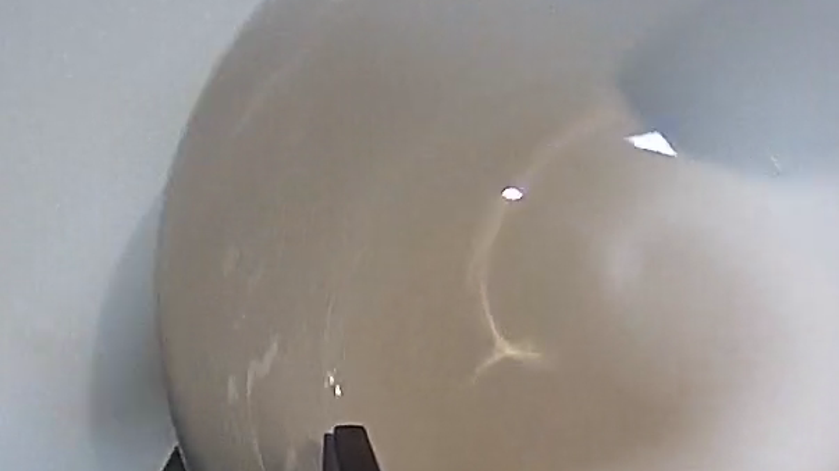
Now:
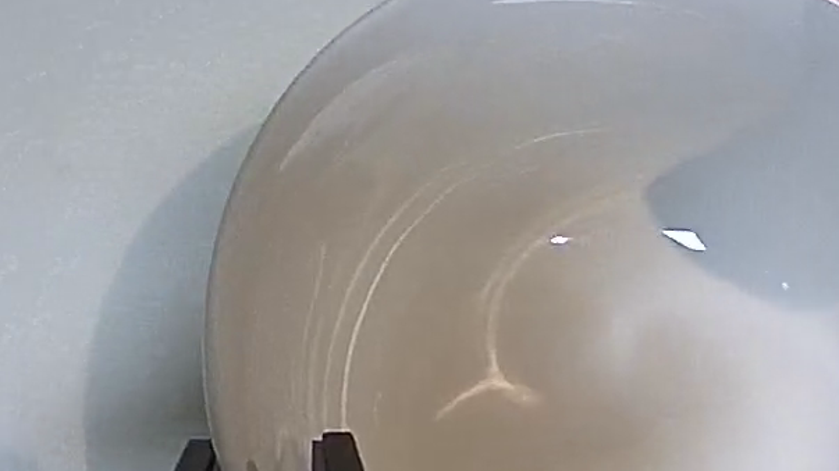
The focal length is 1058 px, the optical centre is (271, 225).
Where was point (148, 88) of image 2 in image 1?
[108, 213]
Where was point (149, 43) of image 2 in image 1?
[95, 164]
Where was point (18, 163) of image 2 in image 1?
out of view
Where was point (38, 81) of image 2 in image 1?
out of view
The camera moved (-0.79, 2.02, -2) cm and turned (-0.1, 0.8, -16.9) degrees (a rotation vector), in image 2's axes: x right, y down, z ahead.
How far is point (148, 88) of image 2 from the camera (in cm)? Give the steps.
In image 1: (108, 213)
Lens distortion: small
Without the rotation = (108, 213) rotated by (0.1, -0.8, 16.9) degrees = (104, 162)
Disparity in y = 162 - 88 = 74 px
Pixels from centre = 162 - 225 = -63 px
Depth = (focal length * move down - pixels from centre * move ahead) / disparity = (1058 * 2.02 - (-63) * (-2)) / 74 = (2137.16 - 126) / 74 = 2011.16 / 74 = 27.2 cm
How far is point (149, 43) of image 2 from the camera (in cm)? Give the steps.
In image 1: (95, 164)
Lens distortion: small
Without the rotation = (95, 164) rotated by (0.1, -0.8, 16.9) degrees = (106, 111)
Disparity in y = 111 - 43 = 68 px
Pixels from centre = 111 - 225 = -114 px
Depth = (focal length * move down - pixels from centre * move ahead) / disparity = (1058 * 2.02 - (-114) * (-2)) / 68 = (2137.16 - 228) / 68 = 1909.16 / 68 = 28.1 cm
